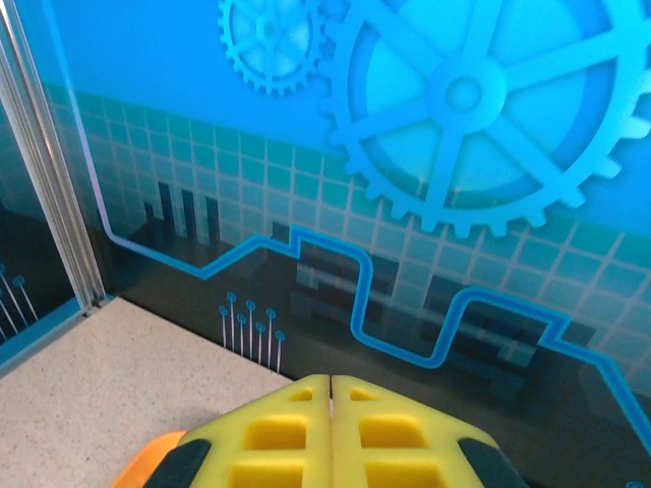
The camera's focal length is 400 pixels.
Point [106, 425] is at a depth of 0.57 m.
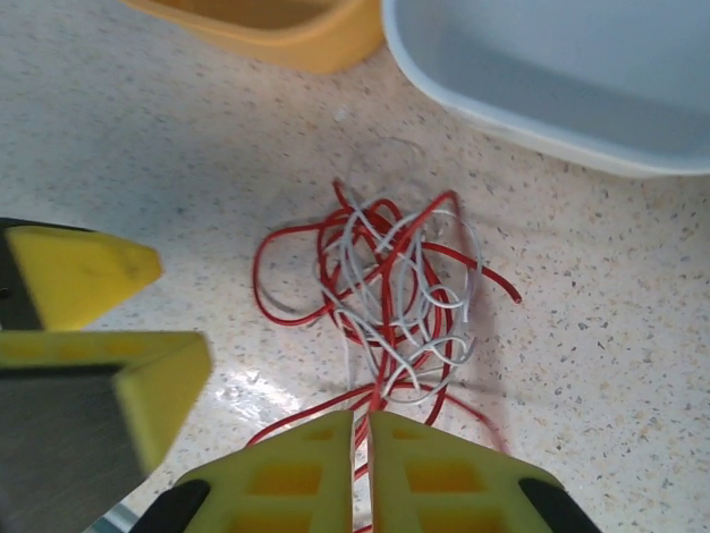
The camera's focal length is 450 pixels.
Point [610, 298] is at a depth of 0.21 m.
